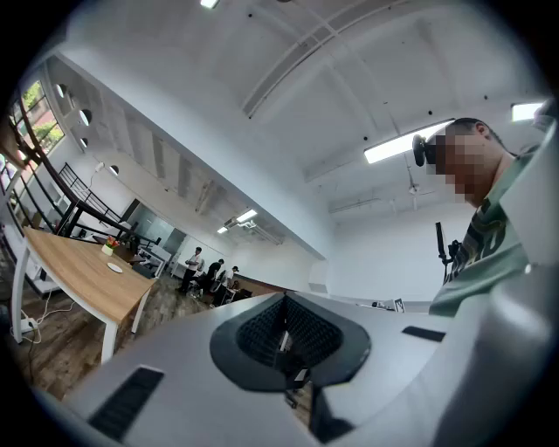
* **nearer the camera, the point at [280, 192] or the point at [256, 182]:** point at [256, 182]
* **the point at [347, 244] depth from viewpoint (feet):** 8
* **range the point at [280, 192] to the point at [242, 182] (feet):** 2
